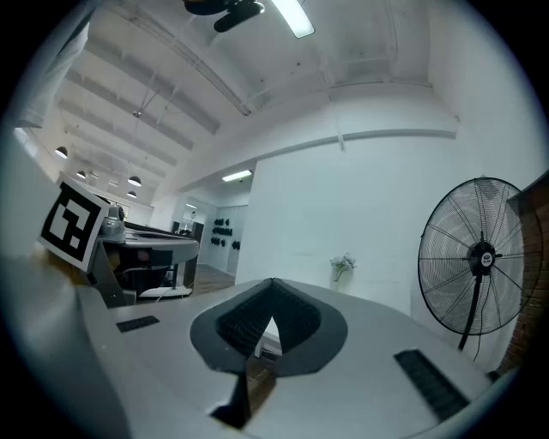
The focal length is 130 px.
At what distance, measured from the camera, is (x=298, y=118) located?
143.0 cm

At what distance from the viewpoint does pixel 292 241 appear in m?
1.097

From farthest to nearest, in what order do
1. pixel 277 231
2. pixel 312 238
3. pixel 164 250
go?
pixel 277 231
pixel 312 238
pixel 164 250

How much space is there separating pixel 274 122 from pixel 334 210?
1.568 metres

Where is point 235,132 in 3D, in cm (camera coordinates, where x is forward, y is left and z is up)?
(217.0, 74.9, 161.1)

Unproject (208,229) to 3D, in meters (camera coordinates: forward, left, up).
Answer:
(4.472, 2.465, -0.475)

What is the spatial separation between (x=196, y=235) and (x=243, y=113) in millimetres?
2403

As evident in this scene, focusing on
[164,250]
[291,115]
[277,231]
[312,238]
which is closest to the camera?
[164,250]

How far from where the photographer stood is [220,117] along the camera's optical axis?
93.37 inches

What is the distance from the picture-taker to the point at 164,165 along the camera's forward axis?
3835 millimetres

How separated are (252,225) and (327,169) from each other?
3.079ft

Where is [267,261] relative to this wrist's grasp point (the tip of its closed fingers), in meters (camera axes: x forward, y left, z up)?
(1.059, 0.062, -0.362)

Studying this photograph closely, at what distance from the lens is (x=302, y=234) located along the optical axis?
3.511ft

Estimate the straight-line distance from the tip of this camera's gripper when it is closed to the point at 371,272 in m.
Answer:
0.977

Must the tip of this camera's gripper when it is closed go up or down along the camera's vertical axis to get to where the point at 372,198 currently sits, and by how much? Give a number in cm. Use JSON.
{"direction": "up", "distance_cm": 19.3}

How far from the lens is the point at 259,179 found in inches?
60.17

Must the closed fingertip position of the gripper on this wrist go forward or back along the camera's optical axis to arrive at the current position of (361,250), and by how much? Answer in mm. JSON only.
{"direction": "forward", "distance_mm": 700}

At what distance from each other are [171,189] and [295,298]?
189.04 inches

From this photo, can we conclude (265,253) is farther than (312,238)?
Yes

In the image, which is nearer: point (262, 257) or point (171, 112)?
point (262, 257)

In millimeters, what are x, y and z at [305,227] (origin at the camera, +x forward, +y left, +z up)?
(1073, -263, -94)

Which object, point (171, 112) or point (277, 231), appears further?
point (171, 112)

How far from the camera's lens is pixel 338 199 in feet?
3.265

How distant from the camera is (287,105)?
5.321 ft

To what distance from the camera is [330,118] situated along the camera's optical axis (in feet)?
3.875

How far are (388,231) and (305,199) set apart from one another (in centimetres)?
71.1

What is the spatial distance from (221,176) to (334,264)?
7.244 ft
